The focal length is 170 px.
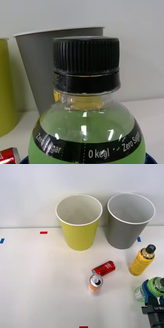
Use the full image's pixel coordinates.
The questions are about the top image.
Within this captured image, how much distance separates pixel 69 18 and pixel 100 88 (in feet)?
1.33

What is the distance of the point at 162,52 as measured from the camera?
491 millimetres

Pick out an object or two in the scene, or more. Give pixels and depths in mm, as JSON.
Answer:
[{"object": "green bottle", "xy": [87, 161], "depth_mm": 79}]

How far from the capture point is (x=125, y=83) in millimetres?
518

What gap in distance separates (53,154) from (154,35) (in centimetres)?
48.1

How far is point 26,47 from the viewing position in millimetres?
328

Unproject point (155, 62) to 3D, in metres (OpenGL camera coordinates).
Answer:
(0.222, 0.057, -0.500)

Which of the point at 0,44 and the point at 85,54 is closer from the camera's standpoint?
the point at 85,54

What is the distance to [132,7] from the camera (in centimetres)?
45.0

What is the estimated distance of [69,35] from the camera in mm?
307

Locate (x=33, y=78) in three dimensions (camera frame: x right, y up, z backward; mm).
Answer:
(-101, 7, -355)

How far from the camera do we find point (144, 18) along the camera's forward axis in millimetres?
461

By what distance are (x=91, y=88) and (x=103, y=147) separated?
31 mm

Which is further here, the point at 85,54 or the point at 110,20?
the point at 110,20

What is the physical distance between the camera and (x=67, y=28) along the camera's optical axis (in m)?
0.30

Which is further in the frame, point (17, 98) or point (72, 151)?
point (17, 98)

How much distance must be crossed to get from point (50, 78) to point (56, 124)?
248 millimetres

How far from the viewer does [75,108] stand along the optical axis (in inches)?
3.68
